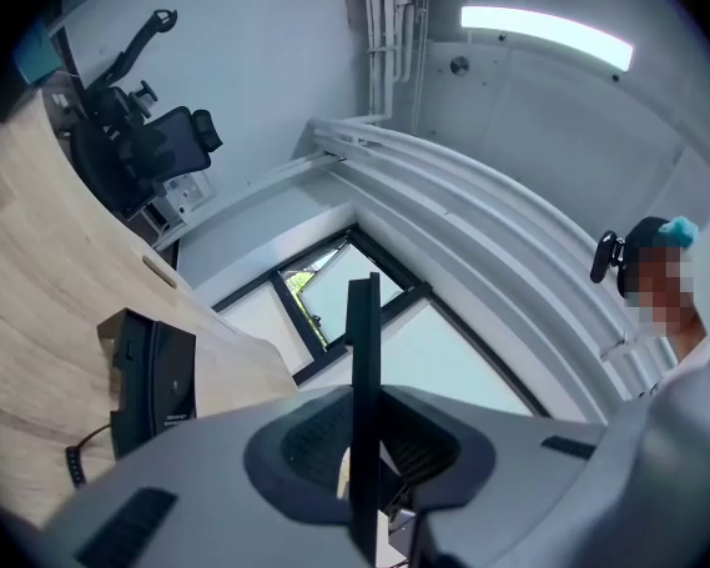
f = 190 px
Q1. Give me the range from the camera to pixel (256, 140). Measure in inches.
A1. 60.4 inches

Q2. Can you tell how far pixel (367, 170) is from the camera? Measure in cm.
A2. 153.4 centimeters

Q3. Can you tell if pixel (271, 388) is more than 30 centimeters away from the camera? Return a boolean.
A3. true

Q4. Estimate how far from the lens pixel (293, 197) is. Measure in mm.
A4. 1664 millimeters

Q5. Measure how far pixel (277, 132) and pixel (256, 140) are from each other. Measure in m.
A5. 0.231 meters

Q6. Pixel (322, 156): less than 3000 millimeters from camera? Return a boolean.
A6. true

